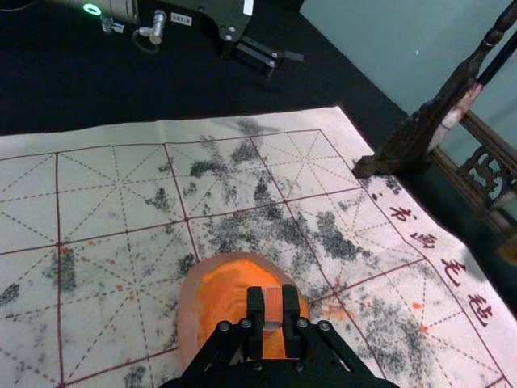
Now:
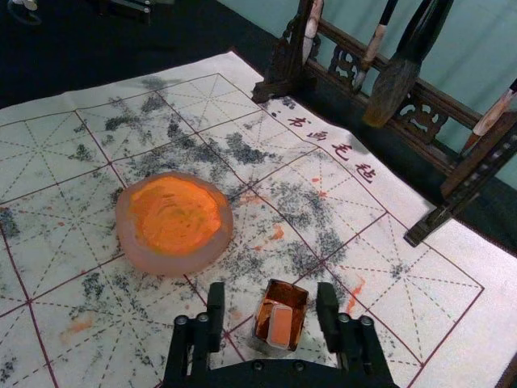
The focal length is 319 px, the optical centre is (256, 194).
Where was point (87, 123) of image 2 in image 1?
[173, 162]
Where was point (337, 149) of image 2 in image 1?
[447, 266]
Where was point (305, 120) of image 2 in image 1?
[410, 212]
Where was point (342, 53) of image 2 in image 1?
[487, 158]
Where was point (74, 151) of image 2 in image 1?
[153, 195]
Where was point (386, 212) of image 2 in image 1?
[502, 378]
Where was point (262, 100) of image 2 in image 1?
[364, 176]
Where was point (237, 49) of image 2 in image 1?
[345, 106]
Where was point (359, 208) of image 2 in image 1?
[468, 362]
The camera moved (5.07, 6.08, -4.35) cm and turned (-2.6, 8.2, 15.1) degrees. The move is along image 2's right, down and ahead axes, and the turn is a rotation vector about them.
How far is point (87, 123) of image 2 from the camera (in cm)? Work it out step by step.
Same point in image 1: (173, 162)
Lens distortion: small
Without the rotation = (173, 162) rotated by (2.6, -8.2, -15.1) degrees = (114, 176)
Disparity in y = 176 − 123 = 53 px
Pixels from centre = 176 − 194 = -18 px
Depth = (focal length × move down − pixels from centre × move ahead) ÷ disparity = (319 × 6.08 − (-18) × (-4.35)) ÷ 53 = (1939.52 − 78.3) ÷ 53 = 1861.22 ÷ 53 = 35.1 cm
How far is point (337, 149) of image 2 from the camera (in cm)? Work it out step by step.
Same point in image 1: (447, 266)
Lens distortion: small
Without the rotation = (447, 266) rotated by (2.6, -8.2, -15.1) degrees = (398, 204)
Disparity in x = 398 − 337 = 61 px
Pixels from centre = 398 − 256 = 142 px
Depth = (focal length × move right − pixels from centre × move ahead) ÷ disparity = (319 × 5.07 − 142 × (-4.35)) ÷ 61 = (1617.33 − (-617.7)) ÷ 61 = 2235.03 ÷ 61 = 36.6 cm
